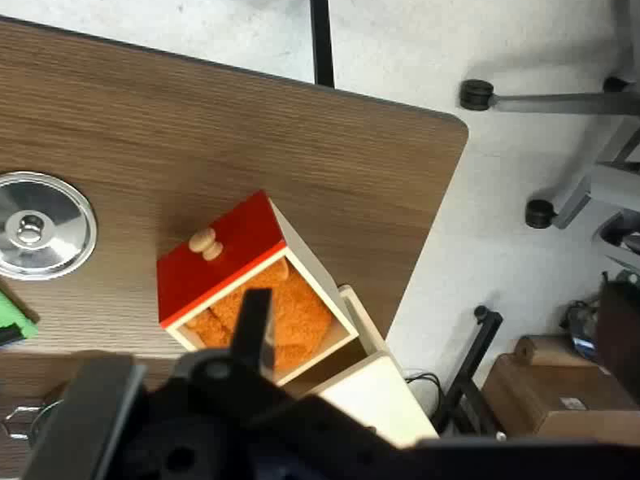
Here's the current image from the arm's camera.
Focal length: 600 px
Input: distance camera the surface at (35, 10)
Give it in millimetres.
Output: 1023 mm
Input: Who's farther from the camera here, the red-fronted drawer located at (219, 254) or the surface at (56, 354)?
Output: The surface at (56, 354)
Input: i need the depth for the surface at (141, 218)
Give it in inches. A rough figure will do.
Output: 20 in
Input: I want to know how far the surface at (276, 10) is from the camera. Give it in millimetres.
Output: 1114 mm
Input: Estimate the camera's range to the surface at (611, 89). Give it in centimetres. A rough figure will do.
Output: 135 cm
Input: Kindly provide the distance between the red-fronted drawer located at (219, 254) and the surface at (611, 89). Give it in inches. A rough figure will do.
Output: 48 in
